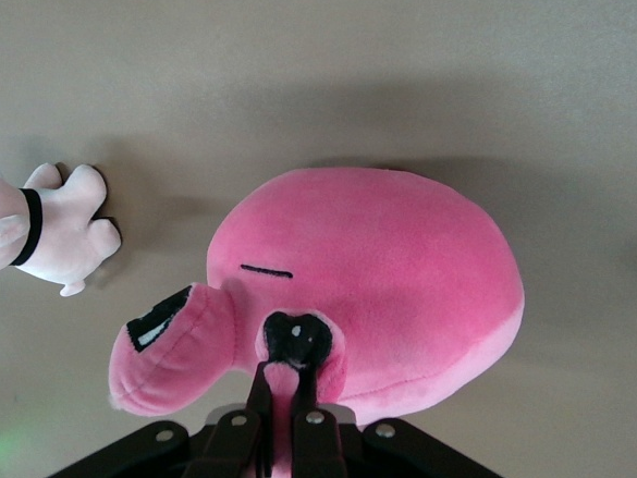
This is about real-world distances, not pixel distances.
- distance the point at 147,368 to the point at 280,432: 6.6 cm
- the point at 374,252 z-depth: 20.1 cm
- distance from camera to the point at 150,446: 10.4 cm
